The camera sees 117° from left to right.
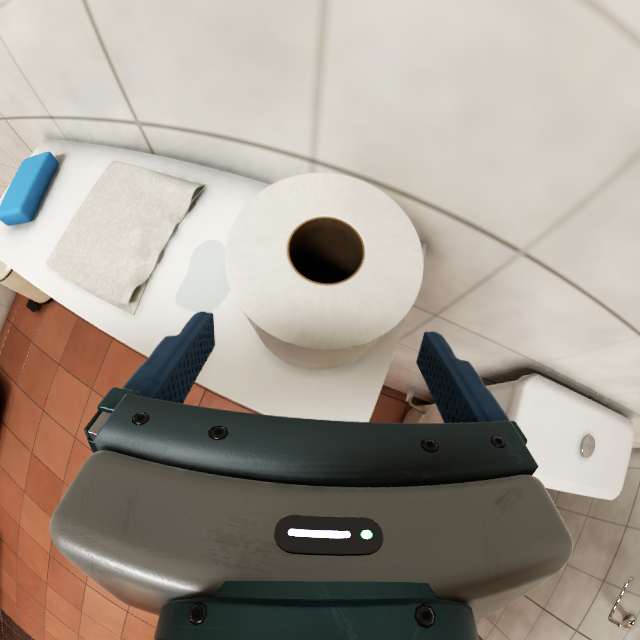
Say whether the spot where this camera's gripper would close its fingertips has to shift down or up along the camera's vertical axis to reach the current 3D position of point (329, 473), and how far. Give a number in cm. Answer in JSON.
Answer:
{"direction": "down", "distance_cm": 2.2}

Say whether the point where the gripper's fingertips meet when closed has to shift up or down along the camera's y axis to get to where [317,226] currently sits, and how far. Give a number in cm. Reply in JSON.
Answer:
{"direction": "up", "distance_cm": 6.5}

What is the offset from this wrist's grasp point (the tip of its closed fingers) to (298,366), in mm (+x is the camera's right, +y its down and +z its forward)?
(-16, 26, 75)

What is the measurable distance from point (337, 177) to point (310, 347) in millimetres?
107

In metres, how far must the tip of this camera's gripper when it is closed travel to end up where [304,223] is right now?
0.065

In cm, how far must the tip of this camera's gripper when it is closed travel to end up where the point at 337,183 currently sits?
9.5

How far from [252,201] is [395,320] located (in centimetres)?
10.6

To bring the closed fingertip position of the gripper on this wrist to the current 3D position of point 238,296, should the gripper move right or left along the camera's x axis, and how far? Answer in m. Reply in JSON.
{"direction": "left", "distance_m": 0.041}

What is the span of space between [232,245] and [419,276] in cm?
10.4

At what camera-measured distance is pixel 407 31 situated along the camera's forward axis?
110mm

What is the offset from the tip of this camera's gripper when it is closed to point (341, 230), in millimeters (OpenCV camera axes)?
(14, -63, 18)

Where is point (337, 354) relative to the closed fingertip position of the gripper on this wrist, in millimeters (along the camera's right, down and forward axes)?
(10, 9, 7)

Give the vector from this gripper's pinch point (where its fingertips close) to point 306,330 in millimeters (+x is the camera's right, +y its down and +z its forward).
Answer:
(-6, -5, -9)

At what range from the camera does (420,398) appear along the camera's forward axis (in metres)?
1.173

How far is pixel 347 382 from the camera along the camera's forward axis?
0.808 ft

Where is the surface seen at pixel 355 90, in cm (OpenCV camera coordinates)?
(2.2, -14.5, 16.1)

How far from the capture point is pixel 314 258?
22.3 cm

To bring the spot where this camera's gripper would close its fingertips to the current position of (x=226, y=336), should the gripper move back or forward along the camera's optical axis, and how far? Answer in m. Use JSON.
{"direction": "forward", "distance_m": 0.086}

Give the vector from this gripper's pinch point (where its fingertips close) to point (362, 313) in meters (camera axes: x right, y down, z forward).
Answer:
(0.022, -0.013, -0.005)

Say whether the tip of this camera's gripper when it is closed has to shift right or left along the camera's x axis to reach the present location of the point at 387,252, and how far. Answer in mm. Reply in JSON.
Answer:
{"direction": "right", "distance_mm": 38}
